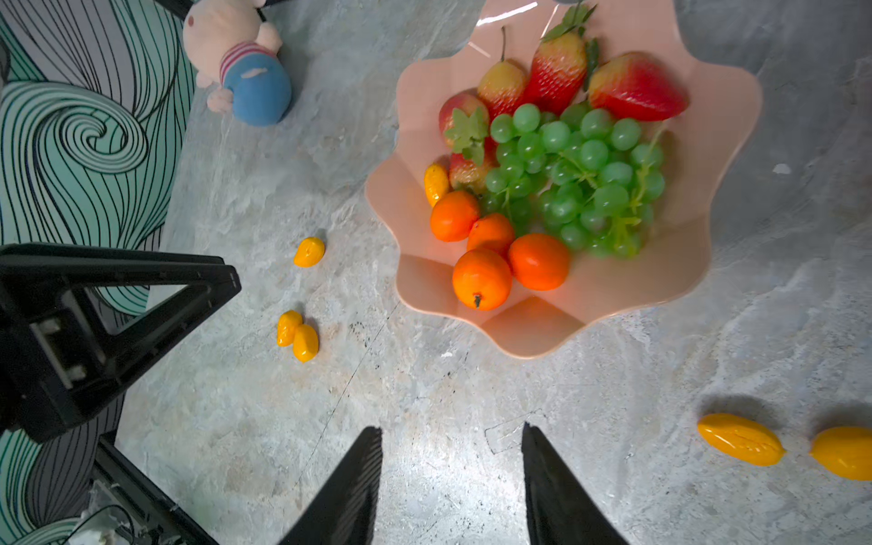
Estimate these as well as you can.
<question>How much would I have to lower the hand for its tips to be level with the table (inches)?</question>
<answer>7 in</answer>
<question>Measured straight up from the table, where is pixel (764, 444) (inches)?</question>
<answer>1 in</answer>
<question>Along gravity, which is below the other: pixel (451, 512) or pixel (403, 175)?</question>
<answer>Pixel (451, 512)</answer>
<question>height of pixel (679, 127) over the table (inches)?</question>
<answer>2 in</answer>
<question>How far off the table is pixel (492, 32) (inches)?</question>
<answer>2 in</answer>
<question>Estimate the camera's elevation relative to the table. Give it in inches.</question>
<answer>10 in</answer>
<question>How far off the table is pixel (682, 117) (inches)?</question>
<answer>2 in</answer>
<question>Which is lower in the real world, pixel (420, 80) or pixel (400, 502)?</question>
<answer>Pixel (400, 502)</answer>
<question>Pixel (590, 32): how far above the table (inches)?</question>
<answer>2 in</answer>
